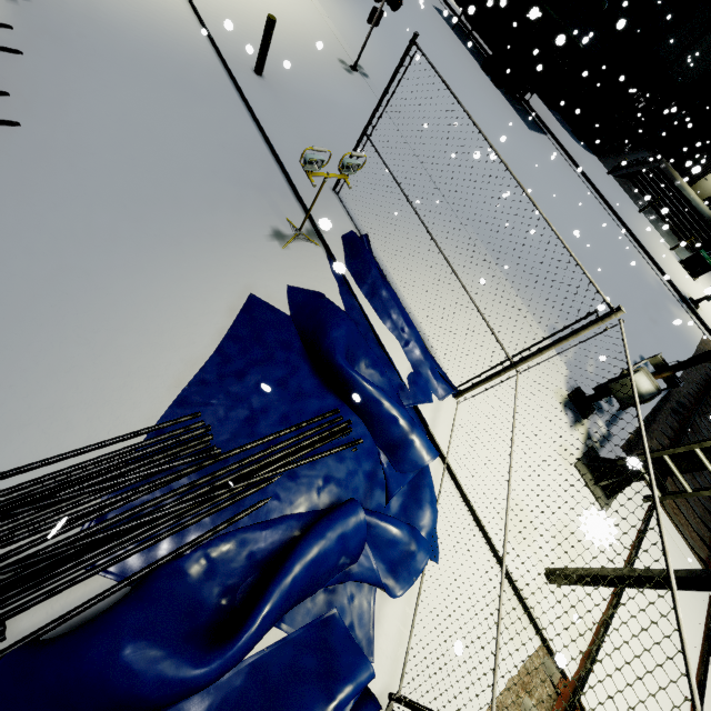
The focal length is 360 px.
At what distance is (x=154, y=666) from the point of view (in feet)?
9.70

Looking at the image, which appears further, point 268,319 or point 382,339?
point 382,339

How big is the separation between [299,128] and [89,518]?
8.63 meters

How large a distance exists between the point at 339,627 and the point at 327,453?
6.46 feet

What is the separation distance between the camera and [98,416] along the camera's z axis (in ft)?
13.3

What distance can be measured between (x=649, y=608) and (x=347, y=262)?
8758 millimetres

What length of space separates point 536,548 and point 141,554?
233 inches

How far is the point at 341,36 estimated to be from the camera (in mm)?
12180

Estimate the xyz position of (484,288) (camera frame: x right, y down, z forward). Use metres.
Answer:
(3.34, -1.74, 9.18)

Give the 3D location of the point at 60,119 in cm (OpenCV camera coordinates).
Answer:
(-463, -370, 558)

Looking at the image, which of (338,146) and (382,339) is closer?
(382,339)

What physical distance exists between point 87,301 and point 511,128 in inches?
828

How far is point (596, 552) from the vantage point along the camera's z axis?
6.71 m

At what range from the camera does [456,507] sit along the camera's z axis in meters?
5.83

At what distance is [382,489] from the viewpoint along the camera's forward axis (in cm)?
530

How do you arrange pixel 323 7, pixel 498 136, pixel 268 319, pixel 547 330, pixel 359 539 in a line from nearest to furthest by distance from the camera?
pixel 359 539
pixel 268 319
pixel 547 330
pixel 323 7
pixel 498 136

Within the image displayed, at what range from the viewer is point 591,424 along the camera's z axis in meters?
8.66

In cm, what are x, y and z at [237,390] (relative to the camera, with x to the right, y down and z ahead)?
(-164, 48, 491)

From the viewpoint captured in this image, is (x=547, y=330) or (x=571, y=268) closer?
(x=547, y=330)

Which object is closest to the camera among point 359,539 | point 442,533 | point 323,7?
point 359,539

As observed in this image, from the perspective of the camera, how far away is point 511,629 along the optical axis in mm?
5316

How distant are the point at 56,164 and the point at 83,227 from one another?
116 centimetres

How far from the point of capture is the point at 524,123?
2005 centimetres
